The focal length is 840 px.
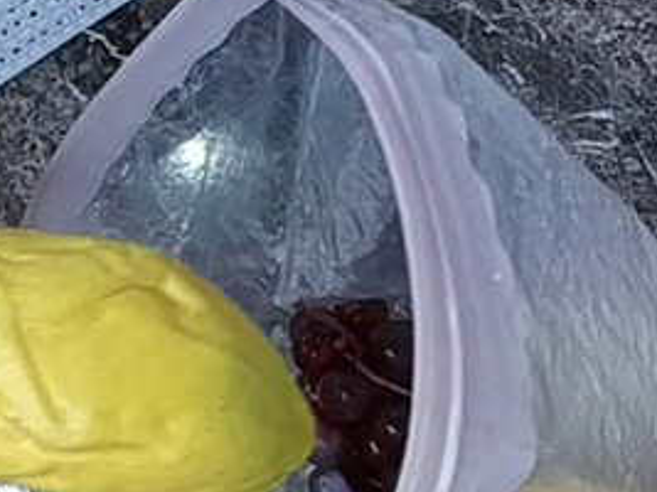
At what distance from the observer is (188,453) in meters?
0.126

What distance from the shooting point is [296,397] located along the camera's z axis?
0.142 meters

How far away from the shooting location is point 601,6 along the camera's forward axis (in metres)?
0.448

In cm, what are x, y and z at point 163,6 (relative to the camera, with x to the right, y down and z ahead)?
(-9.5, -13.7, 46.5)

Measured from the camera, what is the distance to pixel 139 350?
12.8 centimetres

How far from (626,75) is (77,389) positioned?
38.5 cm

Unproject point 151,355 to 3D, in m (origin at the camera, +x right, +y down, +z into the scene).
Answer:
(-0.027, 0.017, 0.128)

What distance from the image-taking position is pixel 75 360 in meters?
0.126

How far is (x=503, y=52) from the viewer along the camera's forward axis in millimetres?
442

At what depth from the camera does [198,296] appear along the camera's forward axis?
13.7 centimetres

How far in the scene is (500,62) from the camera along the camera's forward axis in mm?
440

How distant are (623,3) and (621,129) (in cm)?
8.2

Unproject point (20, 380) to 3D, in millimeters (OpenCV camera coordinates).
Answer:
(-48, 22, 125)

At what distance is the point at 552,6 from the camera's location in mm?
450
